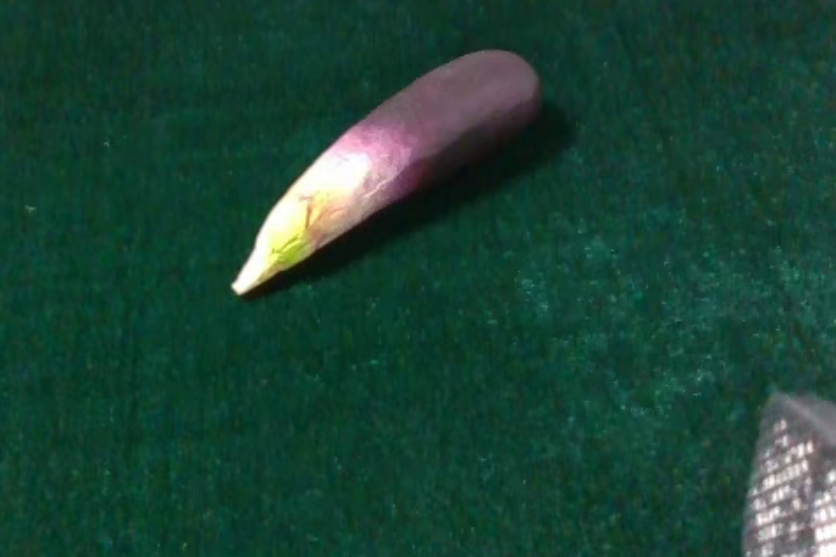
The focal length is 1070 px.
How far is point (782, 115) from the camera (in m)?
0.521
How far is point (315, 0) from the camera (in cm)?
59.6
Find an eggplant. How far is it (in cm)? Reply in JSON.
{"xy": [389, 159], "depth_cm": 46.7}
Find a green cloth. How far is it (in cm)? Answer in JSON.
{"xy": [592, 362], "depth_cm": 43.6}
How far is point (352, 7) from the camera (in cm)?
59.0
